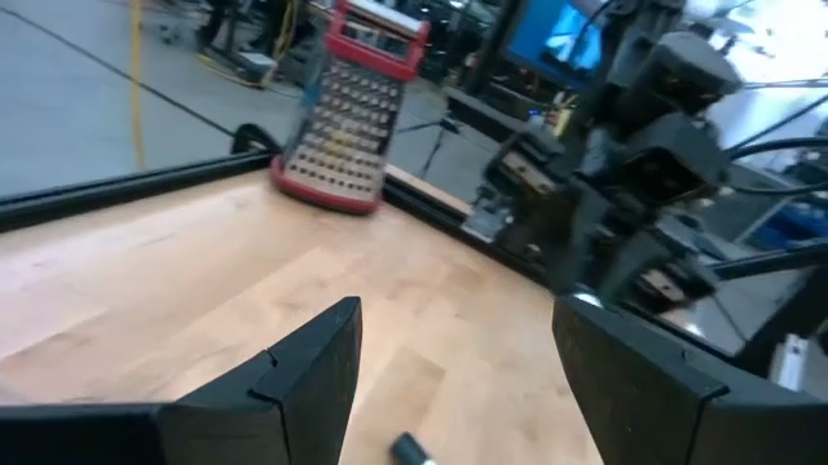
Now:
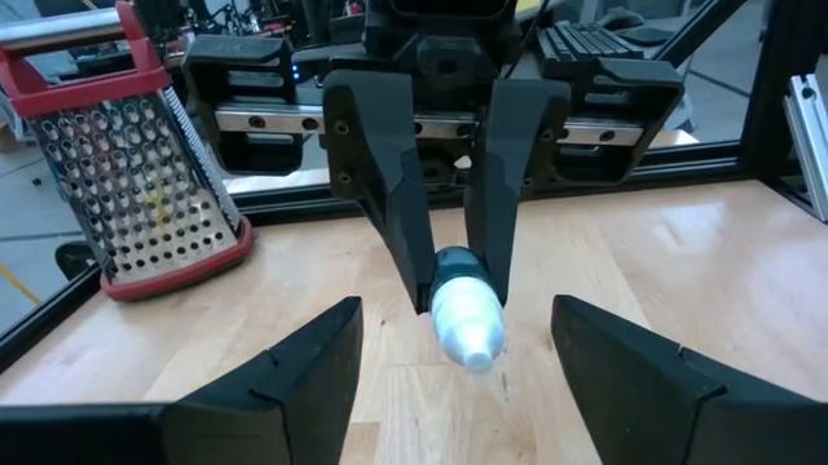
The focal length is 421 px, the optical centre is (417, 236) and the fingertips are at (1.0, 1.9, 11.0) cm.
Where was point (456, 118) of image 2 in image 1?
[607, 232]
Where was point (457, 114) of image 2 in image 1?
[609, 230]
